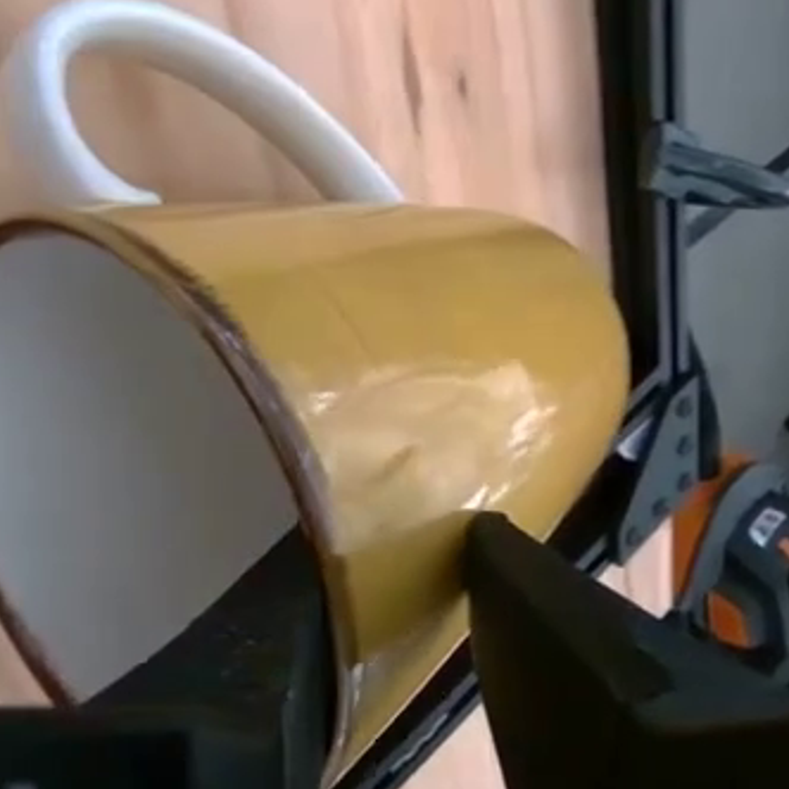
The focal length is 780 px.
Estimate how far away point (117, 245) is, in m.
0.091
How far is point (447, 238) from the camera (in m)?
0.120
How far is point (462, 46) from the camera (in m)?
0.227
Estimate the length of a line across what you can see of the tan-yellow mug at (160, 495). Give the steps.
True size ≈ 12.3 cm
Opposite edges: (45, 686), (367, 156)
Size in pixels = √((367 − 45)² + (686 − 156)²) = 620 px
